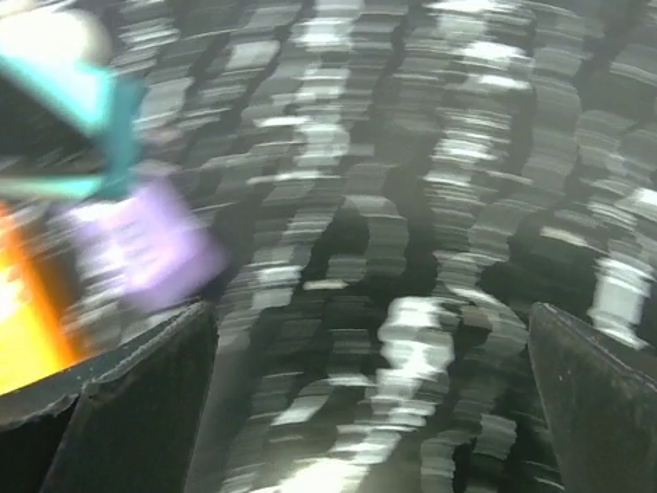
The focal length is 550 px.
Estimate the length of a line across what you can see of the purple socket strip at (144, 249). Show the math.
Real size ≈ 8.5 cm
Endpoints: (85, 270), (203, 229)
Size in pixels = √((203 − 85)² + (270 − 229)²) = 125 px
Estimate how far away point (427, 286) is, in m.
0.301
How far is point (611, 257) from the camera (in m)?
0.286
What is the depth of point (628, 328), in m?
0.268
